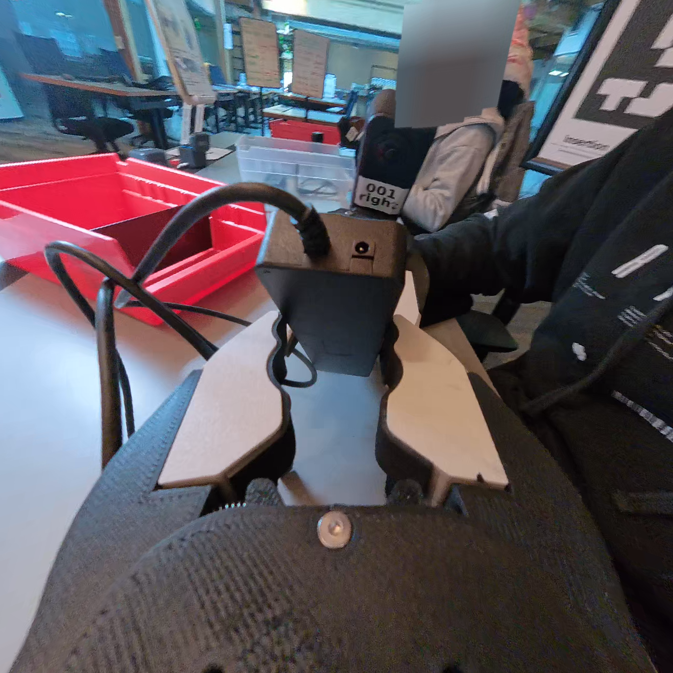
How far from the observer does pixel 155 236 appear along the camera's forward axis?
0.364 m

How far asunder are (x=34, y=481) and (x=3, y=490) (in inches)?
0.59

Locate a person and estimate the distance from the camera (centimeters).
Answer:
(455, 164), 85.6 centimeters

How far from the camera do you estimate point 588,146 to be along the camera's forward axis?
0.514 metres

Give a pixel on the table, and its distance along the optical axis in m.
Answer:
[43,382], 0.245 m

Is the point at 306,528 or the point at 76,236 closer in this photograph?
the point at 306,528

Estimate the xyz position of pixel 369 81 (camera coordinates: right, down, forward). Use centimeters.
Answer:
(56.9, -437.7, 484.7)

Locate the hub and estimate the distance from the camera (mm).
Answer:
[327, 291], 92 mm

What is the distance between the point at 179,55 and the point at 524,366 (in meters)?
1.164

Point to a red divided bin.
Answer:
[109, 218]

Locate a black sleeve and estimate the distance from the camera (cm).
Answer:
[546,237], 33.1 cm

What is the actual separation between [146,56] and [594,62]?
6.434 metres

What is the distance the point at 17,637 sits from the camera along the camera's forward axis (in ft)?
0.452

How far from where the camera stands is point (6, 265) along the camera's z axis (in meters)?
0.366

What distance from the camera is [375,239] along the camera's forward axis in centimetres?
8.5

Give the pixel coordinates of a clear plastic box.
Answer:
(291, 160)

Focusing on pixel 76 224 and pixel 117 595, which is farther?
pixel 76 224

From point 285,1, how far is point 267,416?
7.144m

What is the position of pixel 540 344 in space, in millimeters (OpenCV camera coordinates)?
(220, 8, 304)

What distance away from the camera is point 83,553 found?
0.163 ft

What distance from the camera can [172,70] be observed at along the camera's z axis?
0.763 meters

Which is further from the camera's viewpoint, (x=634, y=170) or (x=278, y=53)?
(x=278, y=53)

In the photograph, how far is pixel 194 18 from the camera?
4889 millimetres
